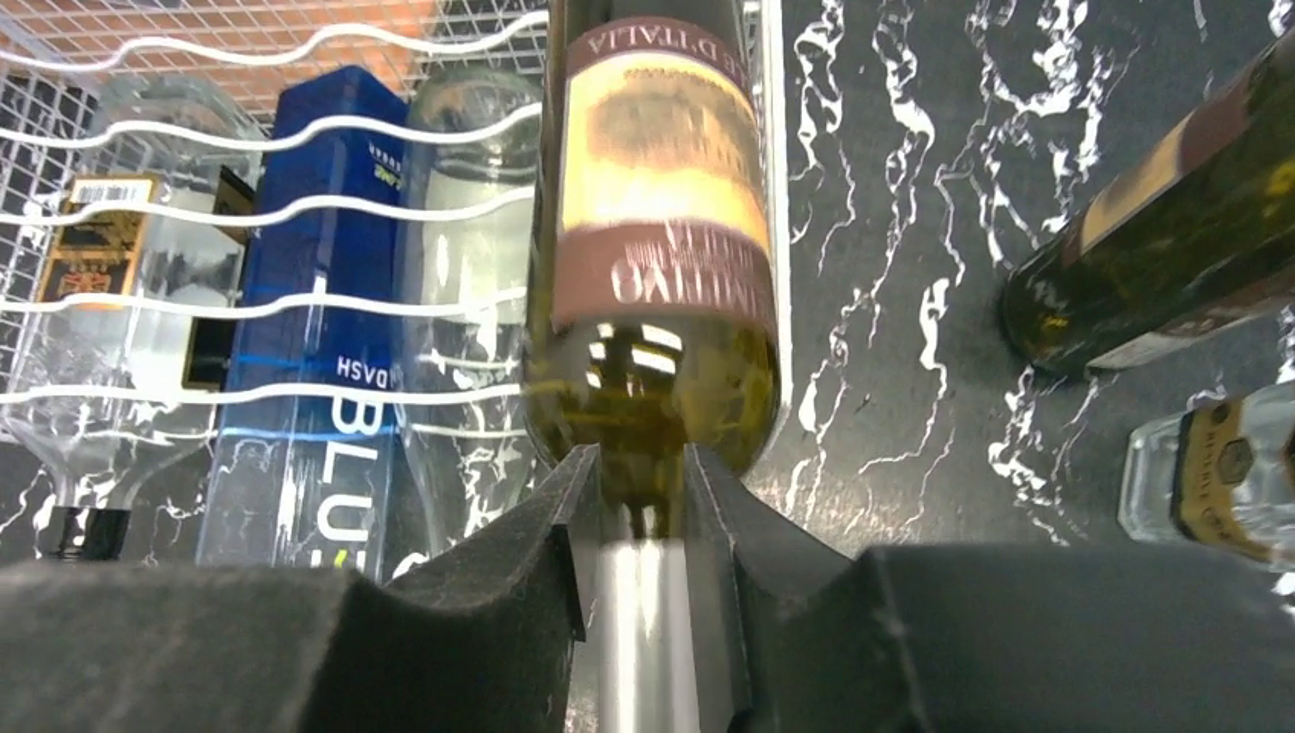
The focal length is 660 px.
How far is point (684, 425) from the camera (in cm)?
16.5
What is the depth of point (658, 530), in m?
0.161
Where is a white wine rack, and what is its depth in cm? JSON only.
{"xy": [263, 45], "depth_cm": 32.9}
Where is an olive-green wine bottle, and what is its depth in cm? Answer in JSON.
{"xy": [649, 367], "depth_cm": 16.3}
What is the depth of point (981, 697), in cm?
3.0
